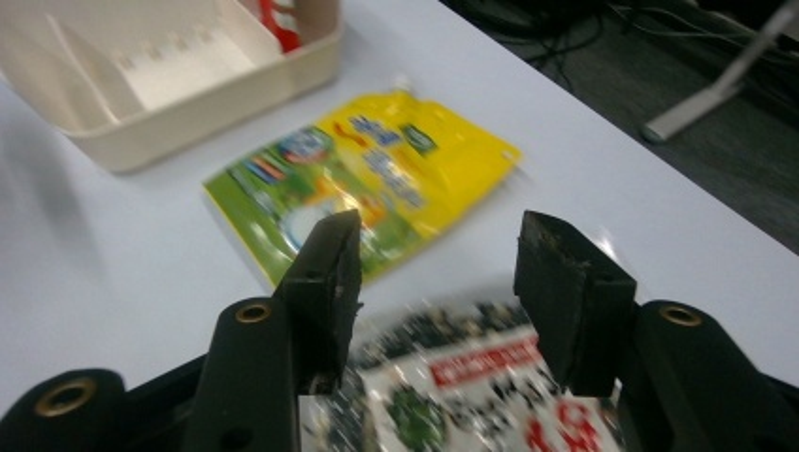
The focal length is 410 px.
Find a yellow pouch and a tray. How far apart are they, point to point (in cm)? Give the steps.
Yellow pouch: at (377, 174), depth ≈ 30.2 cm
Tray: at (189, 117), depth ≈ 30.4 cm
Offset in the image plane ≈ 14.7 cm
Depth offset = 30.4 - 30.2 = 0.2 cm
Distance = √(offset in the image plane² + depth offset²) = √(14.7² + 0.2²) = 14.7 cm
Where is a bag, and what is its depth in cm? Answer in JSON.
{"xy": [472, 396], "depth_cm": 21.0}
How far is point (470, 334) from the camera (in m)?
0.232
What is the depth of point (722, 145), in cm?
129.4
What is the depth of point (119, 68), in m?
0.367
